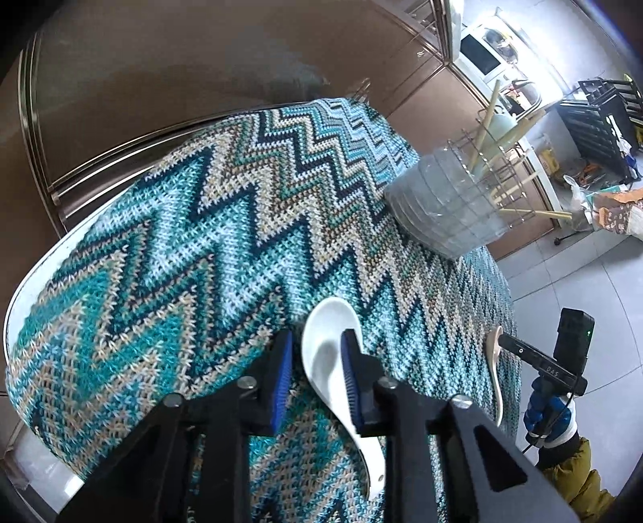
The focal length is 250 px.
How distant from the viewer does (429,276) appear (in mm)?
237

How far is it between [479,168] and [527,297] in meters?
1.126

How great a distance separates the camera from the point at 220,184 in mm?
132

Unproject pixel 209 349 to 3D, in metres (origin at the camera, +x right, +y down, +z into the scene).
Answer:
(-0.047, 0.034, 0.096)

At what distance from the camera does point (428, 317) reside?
205 mm

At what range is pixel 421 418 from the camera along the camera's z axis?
58 millimetres

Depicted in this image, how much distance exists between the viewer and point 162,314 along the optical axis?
0.090m

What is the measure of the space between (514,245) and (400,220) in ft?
3.760

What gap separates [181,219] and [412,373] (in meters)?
0.182

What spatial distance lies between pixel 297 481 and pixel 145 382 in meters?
0.086

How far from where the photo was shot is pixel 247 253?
0.127 m

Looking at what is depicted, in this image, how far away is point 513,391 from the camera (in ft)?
0.944

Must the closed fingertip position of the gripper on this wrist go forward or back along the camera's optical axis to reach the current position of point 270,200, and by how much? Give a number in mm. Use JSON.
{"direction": "forward", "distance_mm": 23}

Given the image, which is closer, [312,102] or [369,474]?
[369,474]

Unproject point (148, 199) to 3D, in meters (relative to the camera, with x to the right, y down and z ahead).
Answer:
(-0.089, -0.037, 0.103)

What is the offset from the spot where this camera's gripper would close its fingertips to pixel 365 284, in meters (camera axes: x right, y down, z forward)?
(0.034, -0.025, 0.043)

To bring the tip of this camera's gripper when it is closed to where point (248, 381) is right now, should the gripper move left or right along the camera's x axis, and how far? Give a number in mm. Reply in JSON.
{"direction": "left", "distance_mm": 24}

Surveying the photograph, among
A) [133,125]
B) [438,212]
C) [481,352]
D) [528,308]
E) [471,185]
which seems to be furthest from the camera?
[528,308]

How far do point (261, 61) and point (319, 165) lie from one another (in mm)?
134

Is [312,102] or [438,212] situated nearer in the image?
[438,212]

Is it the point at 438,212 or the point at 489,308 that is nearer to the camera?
the point at 438,212

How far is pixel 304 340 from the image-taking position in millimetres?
110

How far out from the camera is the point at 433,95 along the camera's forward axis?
76.3 cm

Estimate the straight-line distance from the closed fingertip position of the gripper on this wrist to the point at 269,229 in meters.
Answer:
0.067

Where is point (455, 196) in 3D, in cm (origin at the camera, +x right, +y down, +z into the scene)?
(12.3, -6.7, 19.0)

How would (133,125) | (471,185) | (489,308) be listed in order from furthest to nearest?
(489,308) → (471,185) → (133,125)
